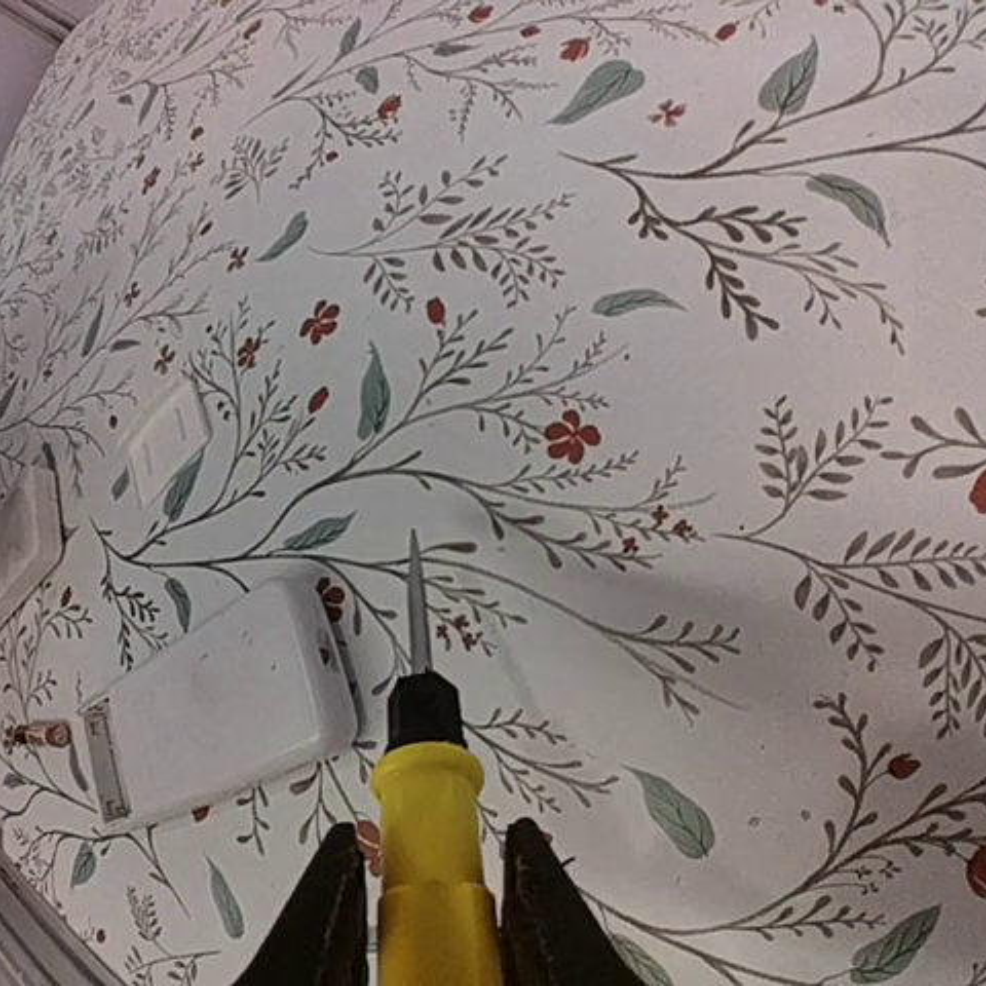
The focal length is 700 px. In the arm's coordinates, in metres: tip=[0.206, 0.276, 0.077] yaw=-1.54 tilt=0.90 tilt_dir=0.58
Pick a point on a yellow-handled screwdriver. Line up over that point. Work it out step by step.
Yellow-handled screwdriver: pixel (430, 802)
Going straight down, the gripper lands at: (432, 848)
Offset right in the picture: about 0.002 m
Offset up in the picture: about 0.008 m
Picture right, in the arm's axes = (cos(yaw), sin(yaw)) = (cos(-1.54), sin(-1.54)) = (0.031, -1.000)
Picture up, in the arm's axes = (-sin(yaw), cos(yaw)) = (1.000, 0.031)
Move = offset right * picture right + offset up * picture up = 0.002 * (0.031, -1.000) + 0.008 * (1.000, 0.031) = (0.008, -0.002) m
Target = tip + move = (0.206, 0.276) + (0.008, -0.002) = (0.214, 0.274) m
Length of the move = sqrt(0.008^2 + (-0.002)^2) = 0.008 m
Lined up to begin with (within 0.02 m)? 0.008 < 0.02, so yes
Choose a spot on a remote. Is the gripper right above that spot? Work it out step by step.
Remote: pixel (226, 701)
Going straight down, the gripper lands at: (432, 848)
Offset right in the picture: about -0.105 m
Offset up in the picture: about 0.021 m
Picture right, in the arm's axes = (cos(yaw), sin(yaw)) = (cos(-1.54), sin(-1.54)) = (0.031, -1.000)
Picture up, in the arm's axes = (-sin(yaw), cos(yaw)) = (1.000, 0.031)
Move = offset right * picture right + offset up * picture up = -0.105 * (0.031, -1.000) + 0.021 * (1.000, 0.031) = (0.018, 0.106) m
Target = tip + move = (0.206, 0.276) + (0.018, 0.106) = (0.224, 0.382) m
Length of the move = sqrt(0.018^2 + 0.106^2) = 0.108 m
Lined up (within 0.02 m)? 0.108 >= 0.02, so no
